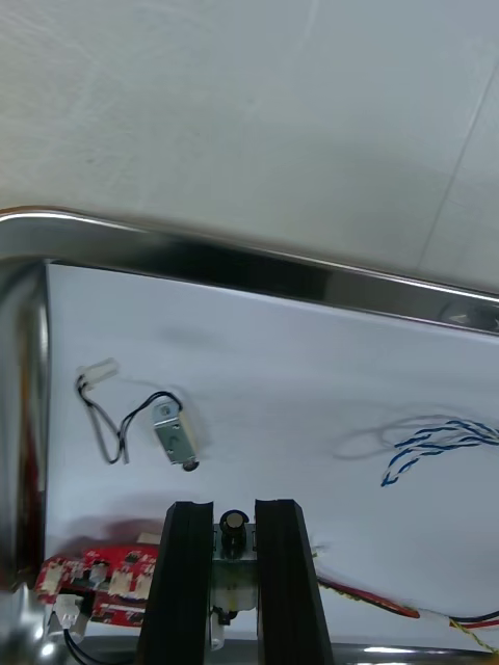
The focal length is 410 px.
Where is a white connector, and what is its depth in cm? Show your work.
Location: (108, 368)
Opposite edges: (82, 379), (116, 360)
Size in the image = √((116 − 82)² + (379 − 360)²) = 39 px
Real size ≈ 1.4 cm
Distance = focal length × real size ÷ size in the image = 410 × 1.4 ÷ 39 = 14.7 cm
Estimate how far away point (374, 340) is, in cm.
15.0
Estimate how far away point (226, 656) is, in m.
0.224
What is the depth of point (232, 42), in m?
0.108
